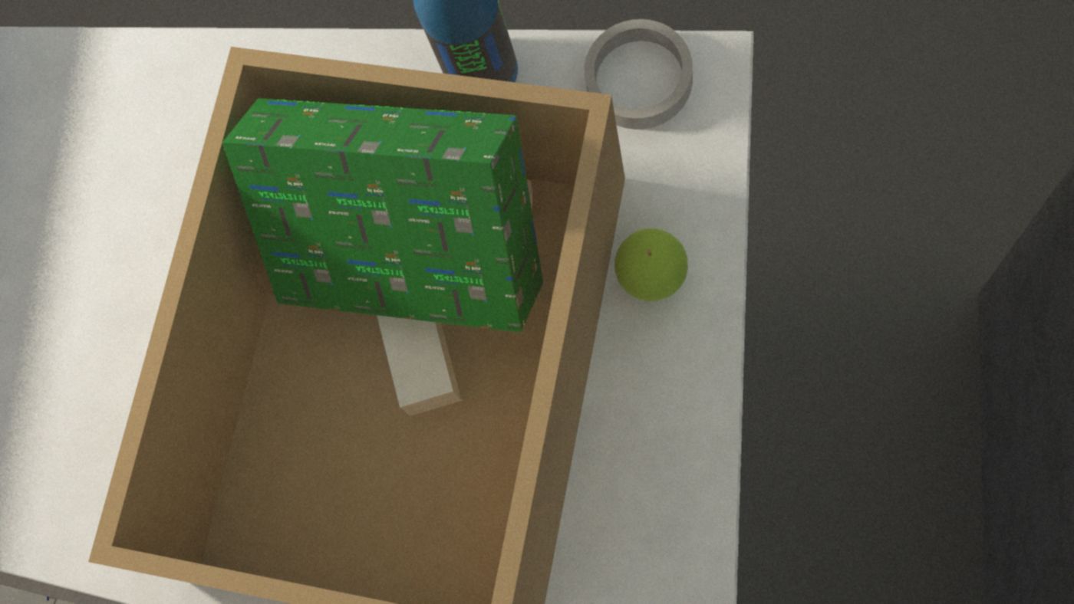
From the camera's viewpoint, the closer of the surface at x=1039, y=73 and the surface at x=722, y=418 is the surface at x=722, y=418.
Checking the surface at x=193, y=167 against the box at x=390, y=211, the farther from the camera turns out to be the surface at x=193, y=167.
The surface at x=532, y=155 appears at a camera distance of 41.8 inches.
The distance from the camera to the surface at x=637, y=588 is 40.1 inches.
